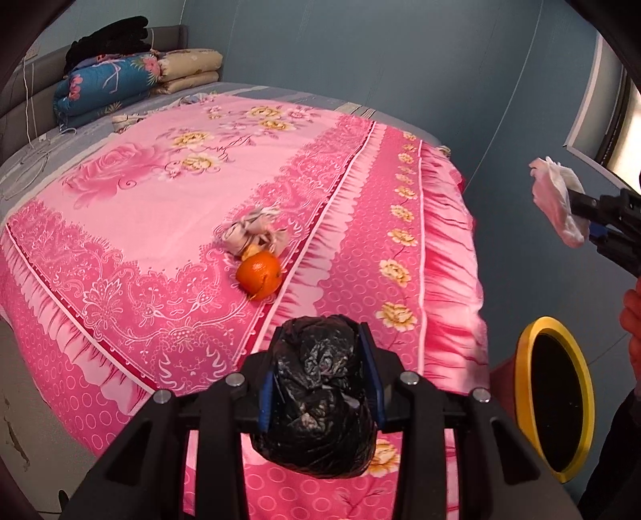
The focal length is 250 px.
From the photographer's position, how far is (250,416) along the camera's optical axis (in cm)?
6.4

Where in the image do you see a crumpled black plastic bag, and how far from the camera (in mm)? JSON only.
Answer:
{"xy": [321, 404], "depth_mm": 80}

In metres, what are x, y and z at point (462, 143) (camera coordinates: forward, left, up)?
(1.266, -0.933, 0.843)

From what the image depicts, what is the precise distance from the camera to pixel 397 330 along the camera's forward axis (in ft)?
0.927

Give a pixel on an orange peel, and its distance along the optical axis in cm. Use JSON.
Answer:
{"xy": [258, 273], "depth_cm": 25.6}

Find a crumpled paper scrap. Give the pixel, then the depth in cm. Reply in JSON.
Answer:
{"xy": [257, 232], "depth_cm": 28.9}

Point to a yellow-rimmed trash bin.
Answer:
(554, 401)

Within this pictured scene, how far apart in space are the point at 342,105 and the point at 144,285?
1.449 meters

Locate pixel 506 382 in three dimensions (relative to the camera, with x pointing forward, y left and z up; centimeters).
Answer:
(23.3, -24.6, -14.7)

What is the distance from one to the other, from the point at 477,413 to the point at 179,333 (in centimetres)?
25.4

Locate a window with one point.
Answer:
(617, 103)

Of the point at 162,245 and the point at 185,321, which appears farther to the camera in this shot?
the point at 162,245

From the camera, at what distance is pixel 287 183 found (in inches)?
17.73

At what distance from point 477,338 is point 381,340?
0.170 meters

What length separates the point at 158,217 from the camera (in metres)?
0.325

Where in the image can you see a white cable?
(27,103)

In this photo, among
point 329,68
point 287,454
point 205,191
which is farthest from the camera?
point 329,68

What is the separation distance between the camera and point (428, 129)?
1303mm

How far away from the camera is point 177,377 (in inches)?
7.28

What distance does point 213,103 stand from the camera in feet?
2.569

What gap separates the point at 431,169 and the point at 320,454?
781 millimetres

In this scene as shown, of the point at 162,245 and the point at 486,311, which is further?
the point at 486,311

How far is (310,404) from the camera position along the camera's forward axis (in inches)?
3.12
